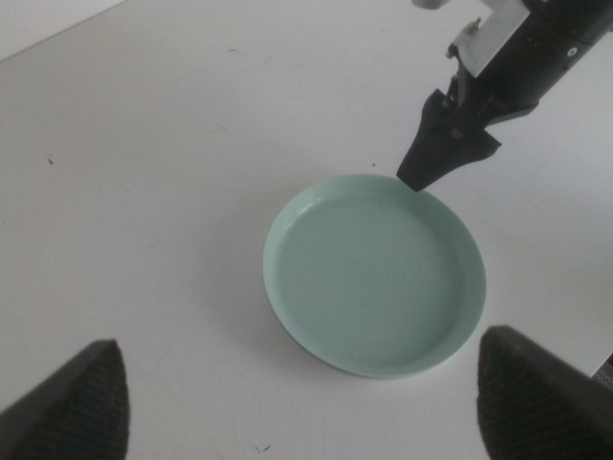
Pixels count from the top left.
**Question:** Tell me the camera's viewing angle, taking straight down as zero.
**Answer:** About 32°.

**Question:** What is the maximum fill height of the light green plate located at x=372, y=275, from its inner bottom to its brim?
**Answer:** About 22 millimeters.

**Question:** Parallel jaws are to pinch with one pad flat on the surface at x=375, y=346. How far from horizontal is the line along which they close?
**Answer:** About 85°.

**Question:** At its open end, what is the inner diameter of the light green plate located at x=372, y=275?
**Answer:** About 183 millimeters.

